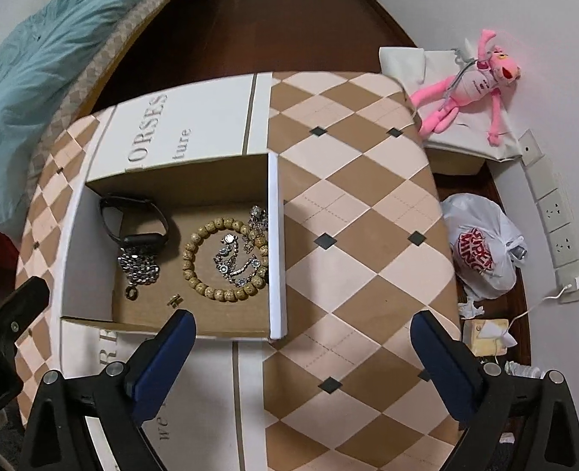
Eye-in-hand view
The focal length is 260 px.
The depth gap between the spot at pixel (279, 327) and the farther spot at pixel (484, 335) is 342 mm.
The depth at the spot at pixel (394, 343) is 190 mm.
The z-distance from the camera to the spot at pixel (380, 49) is 683 mm.
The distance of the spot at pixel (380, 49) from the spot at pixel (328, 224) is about 806 mm.
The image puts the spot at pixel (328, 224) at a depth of 228 mm.
